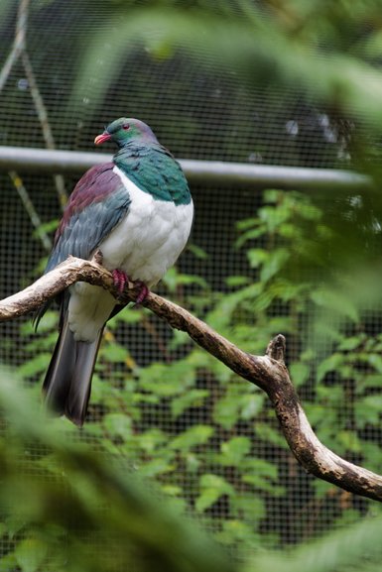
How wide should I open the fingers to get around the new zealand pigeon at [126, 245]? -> 0.17 m
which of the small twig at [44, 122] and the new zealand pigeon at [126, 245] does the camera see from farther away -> The small twig
